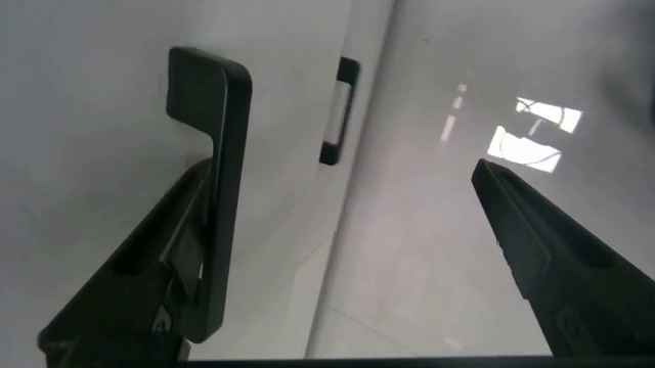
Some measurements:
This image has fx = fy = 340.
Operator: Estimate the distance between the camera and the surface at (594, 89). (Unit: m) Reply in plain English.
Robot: The range from the camera to the surface at (594, 89) is 0.382 metres.
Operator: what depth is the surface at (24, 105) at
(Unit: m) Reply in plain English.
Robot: Looking through the camera, the surface at (24, 105) is about 0.103 metres away.
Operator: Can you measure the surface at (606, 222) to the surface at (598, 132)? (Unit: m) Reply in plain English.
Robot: The distance separating the surface at (606, 222) and the surface at (598, 132) is roughly 0.112 metres.
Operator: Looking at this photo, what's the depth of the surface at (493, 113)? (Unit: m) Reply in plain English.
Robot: Along the camera's viewing axis, the surface at (493, 113) is 0.436 metres out.
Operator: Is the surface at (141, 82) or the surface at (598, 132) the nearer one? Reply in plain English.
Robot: Of the surface at (141, 82) and the surface at (598, 132), the one in front from the camera's view is the surface at (141, 82).
